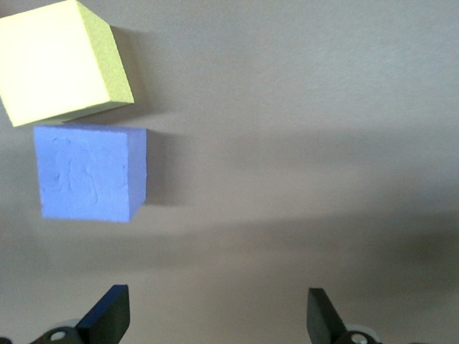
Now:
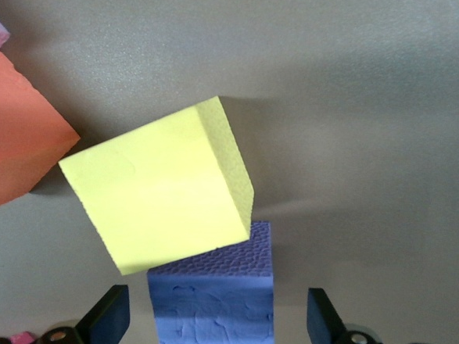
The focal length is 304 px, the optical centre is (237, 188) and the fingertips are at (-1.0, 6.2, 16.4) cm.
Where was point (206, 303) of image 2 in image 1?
[78, 154]
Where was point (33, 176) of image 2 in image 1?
out of view
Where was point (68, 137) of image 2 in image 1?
out of view
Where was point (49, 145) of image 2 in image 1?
out of view
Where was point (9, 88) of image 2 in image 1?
out of view
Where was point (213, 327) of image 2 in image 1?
[83, 176]
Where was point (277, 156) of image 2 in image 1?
[151, 74]
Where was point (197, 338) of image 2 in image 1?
[70, 185]
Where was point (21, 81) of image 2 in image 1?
out of view
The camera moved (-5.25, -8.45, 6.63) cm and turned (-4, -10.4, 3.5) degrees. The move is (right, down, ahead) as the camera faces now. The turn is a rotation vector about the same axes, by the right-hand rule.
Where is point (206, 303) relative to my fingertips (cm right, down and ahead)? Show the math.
Match in image 1: (78, 154)
Lens distortion: small
Corrected for the turn = (78, 154) rotated by (4, 10.4, -3.5) degrees = (140, 143)
Shift in y = 143 − 303 = -160 px
Pixels from centre = 143 − 188 = -45 px
Depth = (focal length × move down − pixels from centre × move ahead) ÷ shift = (304 × (-8.45) − (-45) × 6.63) ÷ (-160) = (-2568.8 − (-298.35)) ÷ (-160) = -2270.45 ÷ (-160) = 14.2 cm
Right of the camera = (x − centre x) × depth ÷ focal length = (206 − 237) × 14.2 ÷ 304 = -1.4 cm
Down from the camera = (y − centre y) × depth ÷ focal length = (303 − 188) × 14.2 ÷ 304 = 5.4 cm
From the fingertips = (right, down, depth) − fingertips = (-1.4, 5.4, 14.2) − (-1.0, 6.2, 16.4) = (-0.4, -0.8, -2.2) cm
Would the fingertips close on that exact spot? maybe
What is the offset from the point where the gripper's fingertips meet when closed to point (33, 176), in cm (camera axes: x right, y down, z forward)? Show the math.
Match in image 1: out of view, so can't triangulate
Depth ≈ 16.8 cm
Right of the camera = (x − centre x) × depth ÷ focal length = (33 − 237) × 16.8 ÷ 304 = -11.3 cm
Down from the camera = (y − centre y) × depth ÷ focal length = (176 − 188) × 16.8 ÷ 304 = -0.7 cm
From the fingertips = (right, down, depth) − fingertips = (-11.3, -0.7, 16.8) − (-1.0, 6.2, 16.4) = (-10.3, -6.9, 0.4) cm
Would the fingertips close on that exact spot? no
